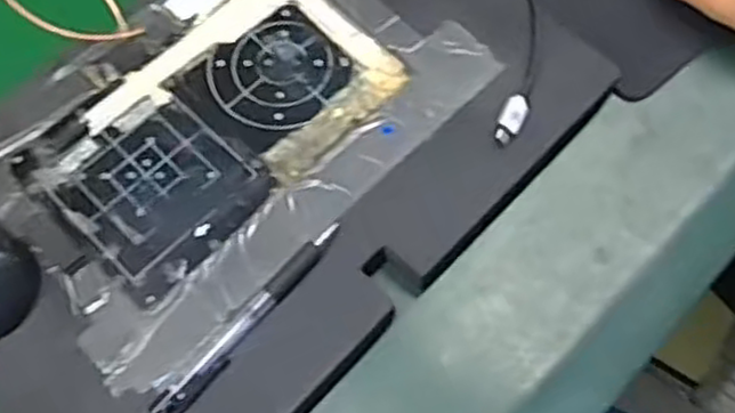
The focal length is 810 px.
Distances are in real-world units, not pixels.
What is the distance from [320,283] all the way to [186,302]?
73mm

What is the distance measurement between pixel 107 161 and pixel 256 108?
3.58 inches

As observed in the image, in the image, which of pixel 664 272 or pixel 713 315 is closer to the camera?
pixel 664 272

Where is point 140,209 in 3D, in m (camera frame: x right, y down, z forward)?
(-0.128, 0.001, 0.469)

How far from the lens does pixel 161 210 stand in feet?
1.54

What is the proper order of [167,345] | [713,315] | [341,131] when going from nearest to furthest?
[167,345] → [341,131] → [713,315]

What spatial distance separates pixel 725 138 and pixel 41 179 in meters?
0.42

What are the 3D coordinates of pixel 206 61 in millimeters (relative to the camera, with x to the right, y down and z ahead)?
(-99, -90, 505)

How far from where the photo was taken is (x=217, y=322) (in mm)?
440

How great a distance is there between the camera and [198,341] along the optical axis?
0.44m

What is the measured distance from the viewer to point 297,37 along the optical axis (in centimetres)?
50.9

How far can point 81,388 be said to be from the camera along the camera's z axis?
43.1 centimetres

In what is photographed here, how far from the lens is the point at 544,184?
489 mm

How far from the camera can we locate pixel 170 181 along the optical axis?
0.48 m

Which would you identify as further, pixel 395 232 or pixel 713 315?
pixel 713 315

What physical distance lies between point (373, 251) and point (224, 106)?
13.0 cm

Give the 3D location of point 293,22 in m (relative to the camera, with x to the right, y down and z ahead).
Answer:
(-0.046, -0.117, 0.513)

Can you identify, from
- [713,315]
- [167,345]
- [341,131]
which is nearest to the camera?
[167,345]

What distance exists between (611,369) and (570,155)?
13.1 centimetres

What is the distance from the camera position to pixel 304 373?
43.0cm

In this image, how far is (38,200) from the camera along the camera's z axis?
0.47 meters

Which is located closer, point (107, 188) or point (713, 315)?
point (107, 188)

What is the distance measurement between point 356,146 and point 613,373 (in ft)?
0.64
